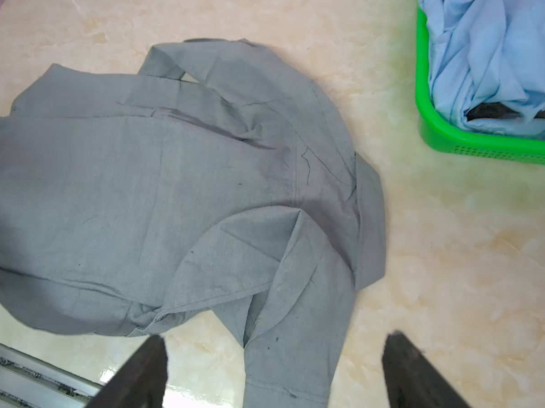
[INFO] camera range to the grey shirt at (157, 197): 455 millimeters.
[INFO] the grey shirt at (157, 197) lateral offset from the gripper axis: 165 millimeters left.
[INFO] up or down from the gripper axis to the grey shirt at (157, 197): Down.
